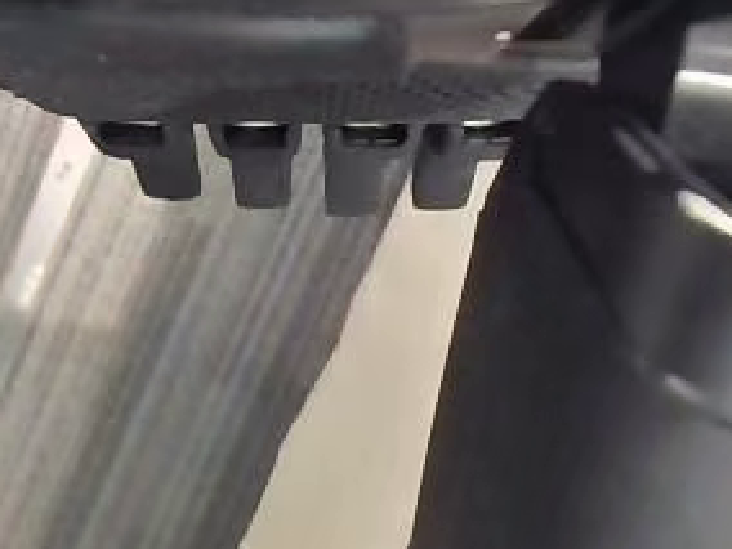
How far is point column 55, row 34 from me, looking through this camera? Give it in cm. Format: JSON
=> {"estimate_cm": 6.1}
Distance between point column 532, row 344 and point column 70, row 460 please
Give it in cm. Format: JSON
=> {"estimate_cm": 64.6}
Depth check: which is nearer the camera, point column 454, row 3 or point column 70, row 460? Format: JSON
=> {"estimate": "point column 454, row 3"}
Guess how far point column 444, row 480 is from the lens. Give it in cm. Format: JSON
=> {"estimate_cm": 6.9}
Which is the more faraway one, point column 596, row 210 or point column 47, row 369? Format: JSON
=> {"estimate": "point column 47, row 369"}
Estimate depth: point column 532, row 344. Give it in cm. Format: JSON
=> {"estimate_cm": 5.7}
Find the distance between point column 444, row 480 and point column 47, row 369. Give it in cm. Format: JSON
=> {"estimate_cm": 59.5}
